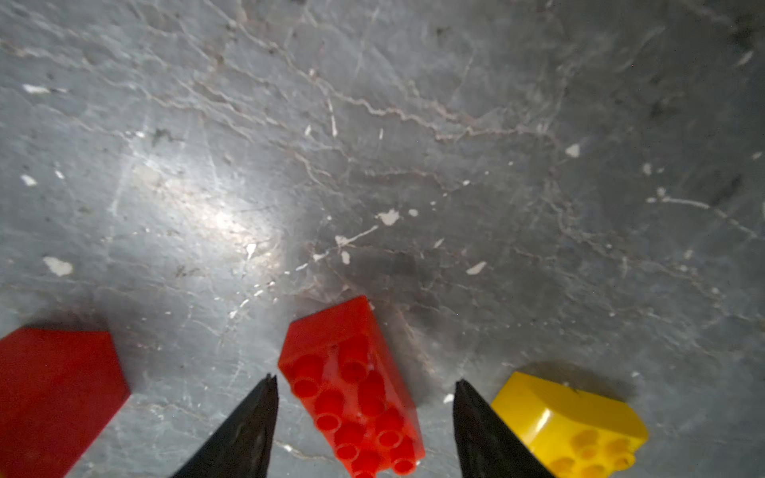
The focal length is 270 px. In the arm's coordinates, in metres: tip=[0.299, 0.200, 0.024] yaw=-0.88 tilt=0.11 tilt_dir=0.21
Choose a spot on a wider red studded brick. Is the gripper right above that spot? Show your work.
Wider red studded brick: at (351, 385)
Spot straight below the gripper: (370, 393)
Offset right in the image ≈ -0.007 m
Offset up in the image ≈ 0.007 m
Image right, in the arm's axes = (cos(yaw), sin(yaw)) = (cos(-0.88), sin(-0.88)) = (0.637, -0.771)
Image up, in the arm's axes = (-sin(yaw), cos(yaw)) = (0.771, 0.637)
Move = offset right · image right + offset up · image up = -0.007 · (0.637, -0.771) + 0.007 · (0.771, 0.637) = (0.001, 0.010) m
Goal = tip + move = (0.299, 0.200) + (0.001, 0.010) = (0.300, 0.210) m
Length of the move = √(0.001² + 0.010²) = 0.010 m
Lined up (within 0.02 m)? 0.010 < 0.02, so yes
